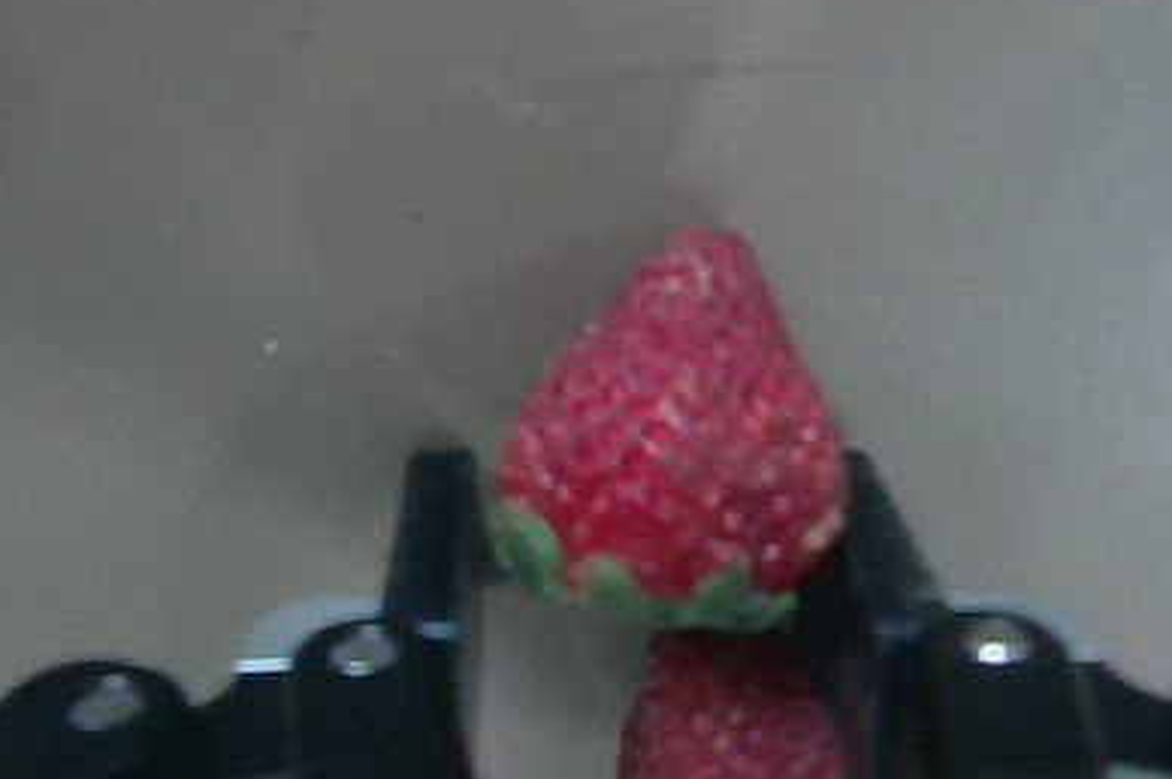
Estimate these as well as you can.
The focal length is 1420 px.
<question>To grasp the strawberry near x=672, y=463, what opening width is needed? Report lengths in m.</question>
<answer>Roughly 0.029 meters.</answer>
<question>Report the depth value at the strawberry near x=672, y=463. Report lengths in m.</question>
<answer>0.122 meters or so.</answer>
